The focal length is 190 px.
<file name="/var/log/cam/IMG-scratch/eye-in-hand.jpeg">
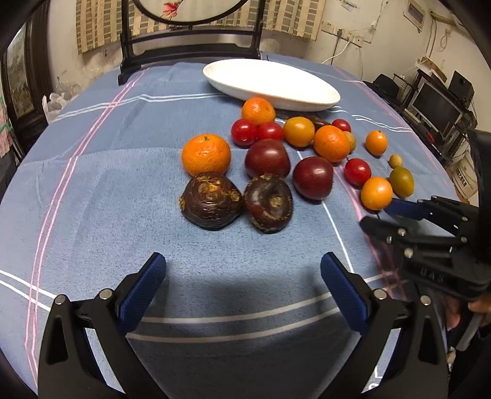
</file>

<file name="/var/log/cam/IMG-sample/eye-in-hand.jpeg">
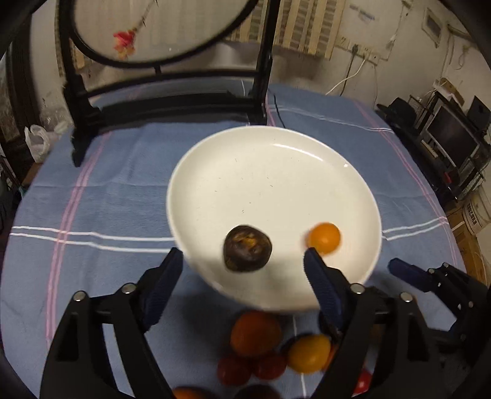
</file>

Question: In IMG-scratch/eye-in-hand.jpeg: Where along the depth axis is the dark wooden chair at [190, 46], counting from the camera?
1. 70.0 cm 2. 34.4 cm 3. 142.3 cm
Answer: 2

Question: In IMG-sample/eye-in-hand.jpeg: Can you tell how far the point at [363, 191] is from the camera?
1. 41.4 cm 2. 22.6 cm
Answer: 2

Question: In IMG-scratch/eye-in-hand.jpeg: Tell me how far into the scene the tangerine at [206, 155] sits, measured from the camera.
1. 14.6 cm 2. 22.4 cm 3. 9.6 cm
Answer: 1

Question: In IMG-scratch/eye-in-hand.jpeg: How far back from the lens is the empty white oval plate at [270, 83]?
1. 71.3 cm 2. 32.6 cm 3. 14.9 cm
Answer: 2

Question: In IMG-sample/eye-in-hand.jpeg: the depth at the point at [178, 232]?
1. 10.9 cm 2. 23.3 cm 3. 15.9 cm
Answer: 3

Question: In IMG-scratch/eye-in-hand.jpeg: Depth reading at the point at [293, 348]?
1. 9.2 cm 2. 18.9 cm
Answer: 1

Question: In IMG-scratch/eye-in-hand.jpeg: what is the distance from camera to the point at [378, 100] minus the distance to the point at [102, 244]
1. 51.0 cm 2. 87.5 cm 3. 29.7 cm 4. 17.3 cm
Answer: 3

